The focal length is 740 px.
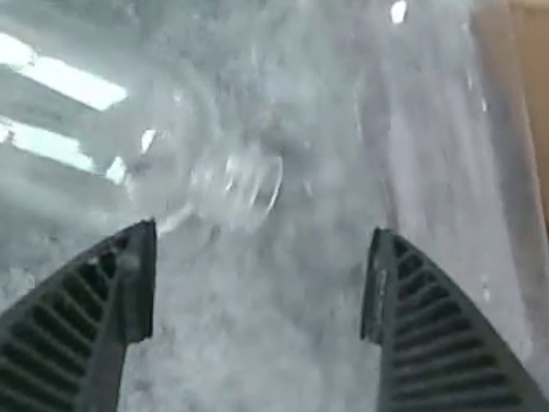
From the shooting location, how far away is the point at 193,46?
0.568 feet

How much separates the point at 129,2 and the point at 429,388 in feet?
0.369

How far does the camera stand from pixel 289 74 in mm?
178

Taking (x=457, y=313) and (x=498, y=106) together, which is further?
(x=498, y=106)

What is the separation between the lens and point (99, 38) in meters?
0.170

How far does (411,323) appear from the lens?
0.111m

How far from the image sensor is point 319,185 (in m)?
0.187

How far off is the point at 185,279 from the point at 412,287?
0.083 metres

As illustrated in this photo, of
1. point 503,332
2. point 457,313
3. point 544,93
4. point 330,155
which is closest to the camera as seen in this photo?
point 457,313

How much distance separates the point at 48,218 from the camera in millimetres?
180

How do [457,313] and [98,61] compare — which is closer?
[457,313]

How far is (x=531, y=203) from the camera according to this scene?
19.6 cm

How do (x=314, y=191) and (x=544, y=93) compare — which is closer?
(x=544, y=93)

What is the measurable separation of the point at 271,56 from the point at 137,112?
0.035 meters

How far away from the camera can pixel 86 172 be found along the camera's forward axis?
178 millimetres

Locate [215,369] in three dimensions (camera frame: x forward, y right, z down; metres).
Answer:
(0.199, -0.016, 0.042)

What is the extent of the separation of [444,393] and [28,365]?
2.12 inches

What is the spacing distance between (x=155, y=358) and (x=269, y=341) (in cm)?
3.0

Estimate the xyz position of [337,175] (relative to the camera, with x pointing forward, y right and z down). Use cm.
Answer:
(18.7, 1.6, -0.8)

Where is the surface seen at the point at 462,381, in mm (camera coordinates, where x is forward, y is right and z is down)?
(99, 24, 22)

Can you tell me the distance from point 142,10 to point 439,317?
100 millimetres

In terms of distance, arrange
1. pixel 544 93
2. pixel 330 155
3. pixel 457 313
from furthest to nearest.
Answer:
pixel 330 155 > pixel 544 93 > pixel 457 313

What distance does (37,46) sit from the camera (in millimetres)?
168
